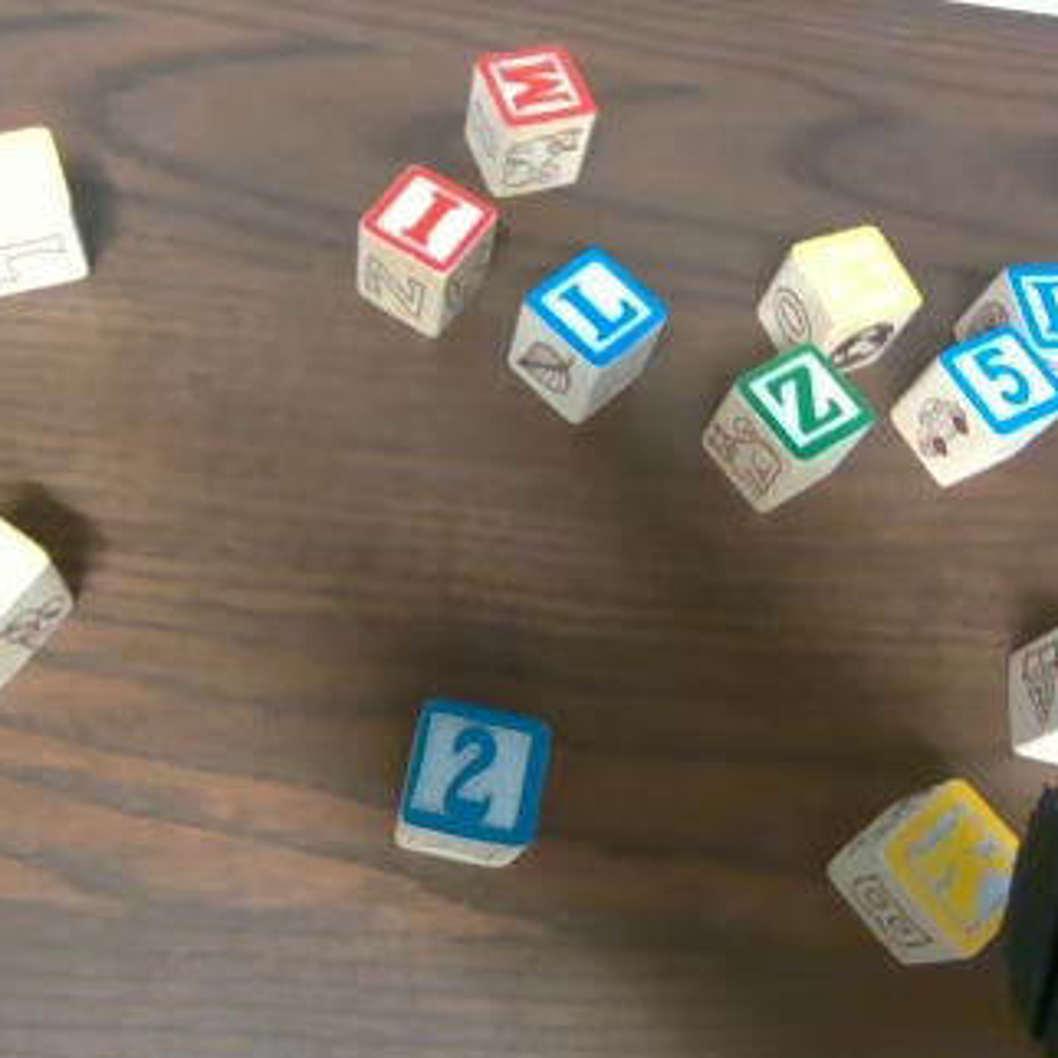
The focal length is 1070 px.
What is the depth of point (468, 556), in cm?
29.5
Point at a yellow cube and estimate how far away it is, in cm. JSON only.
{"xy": [839, 300], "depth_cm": 30.6}
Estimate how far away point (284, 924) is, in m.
0.25
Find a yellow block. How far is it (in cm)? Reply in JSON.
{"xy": [947, 852], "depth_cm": 24.4}
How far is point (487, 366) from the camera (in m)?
0.32
